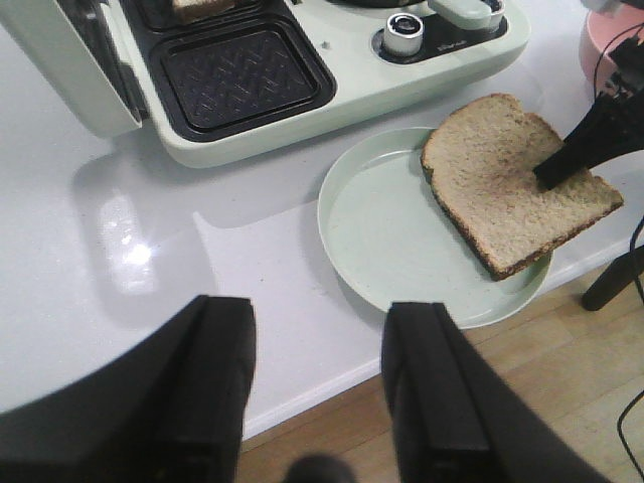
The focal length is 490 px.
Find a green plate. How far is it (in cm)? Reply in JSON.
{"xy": [394, 247], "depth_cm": 39.2}
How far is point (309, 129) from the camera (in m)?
0.408
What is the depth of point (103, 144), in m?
0.441
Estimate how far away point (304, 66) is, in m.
0.419
